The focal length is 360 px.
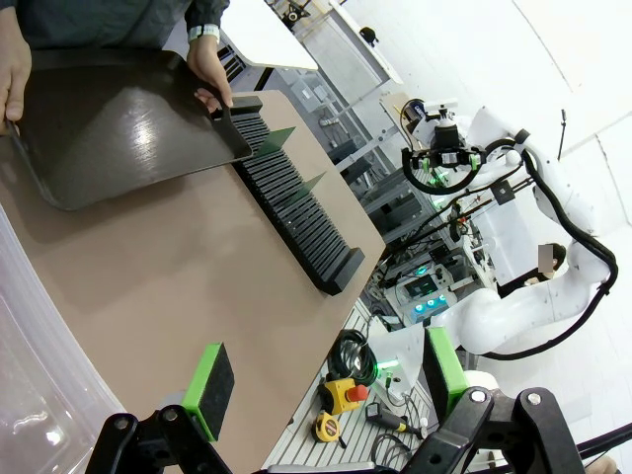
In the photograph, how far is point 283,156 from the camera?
33.15 inches

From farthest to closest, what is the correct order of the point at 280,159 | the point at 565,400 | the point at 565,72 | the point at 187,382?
the point at 565,72 → the point at 565,400 → the point at 280,159 → the point at 187,382

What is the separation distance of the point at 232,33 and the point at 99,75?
1.978 feet

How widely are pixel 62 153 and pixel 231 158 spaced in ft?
0.999

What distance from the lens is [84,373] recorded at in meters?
0.261

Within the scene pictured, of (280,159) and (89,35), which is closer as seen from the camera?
(89,35)

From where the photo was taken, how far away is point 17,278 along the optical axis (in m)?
0.254

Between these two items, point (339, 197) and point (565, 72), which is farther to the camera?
point (565, 72)

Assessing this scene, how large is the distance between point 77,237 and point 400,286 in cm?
282.4

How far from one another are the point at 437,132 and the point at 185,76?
53.6 cm

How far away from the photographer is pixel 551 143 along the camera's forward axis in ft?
8.879

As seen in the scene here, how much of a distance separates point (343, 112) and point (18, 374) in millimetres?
3036

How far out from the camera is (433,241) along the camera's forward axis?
113.99 inches

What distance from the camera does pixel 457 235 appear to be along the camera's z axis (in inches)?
100.47

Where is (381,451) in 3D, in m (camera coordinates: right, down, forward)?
(0.180, 0.572, 0.852)

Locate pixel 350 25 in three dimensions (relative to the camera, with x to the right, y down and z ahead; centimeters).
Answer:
(26.8, -169.6, 243.7)

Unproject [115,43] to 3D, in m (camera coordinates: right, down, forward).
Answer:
(-0.350, -0.346, 0.487)

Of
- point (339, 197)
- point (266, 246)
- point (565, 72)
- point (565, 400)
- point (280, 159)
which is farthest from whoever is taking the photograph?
point (565, 72)

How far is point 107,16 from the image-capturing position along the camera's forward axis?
418 mm

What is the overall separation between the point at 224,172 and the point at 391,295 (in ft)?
8.489

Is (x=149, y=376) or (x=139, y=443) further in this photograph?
(x=149, y=376)

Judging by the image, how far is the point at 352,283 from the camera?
854 millimetres

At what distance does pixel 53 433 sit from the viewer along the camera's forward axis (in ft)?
0.879
